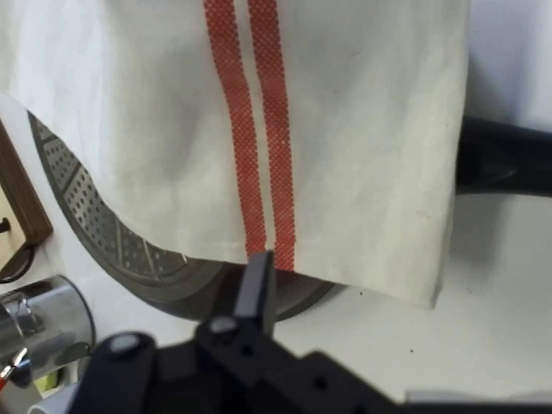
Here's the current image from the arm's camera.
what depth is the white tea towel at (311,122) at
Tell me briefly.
The depth of the white tea towel at (311,122) is 22.7 cm.
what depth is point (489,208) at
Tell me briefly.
The depth of point (489,208) is 25.5 cm.
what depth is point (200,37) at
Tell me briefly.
The depth of point (200,37) is 19.4 cm.
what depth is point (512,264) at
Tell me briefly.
The depth of point (512,264) is 25.5 cm.
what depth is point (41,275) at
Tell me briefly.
The depth of point (41,275) is 61.0 cm.
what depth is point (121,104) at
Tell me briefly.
The depth of point (121,104) is 22.3 cm.
